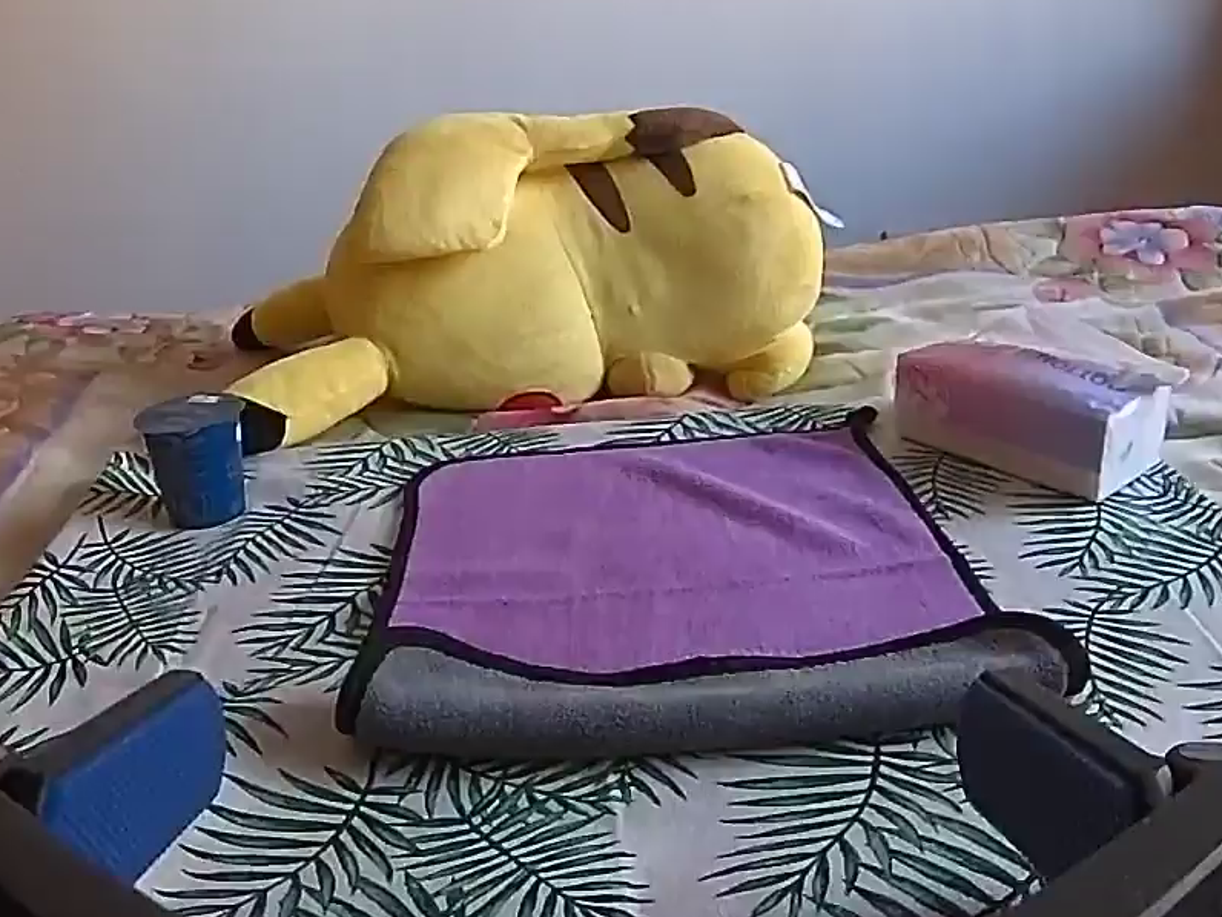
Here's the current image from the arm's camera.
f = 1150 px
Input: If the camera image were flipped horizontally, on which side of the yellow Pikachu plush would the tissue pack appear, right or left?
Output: Left.
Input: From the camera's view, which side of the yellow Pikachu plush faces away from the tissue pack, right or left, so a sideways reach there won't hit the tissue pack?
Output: Left.
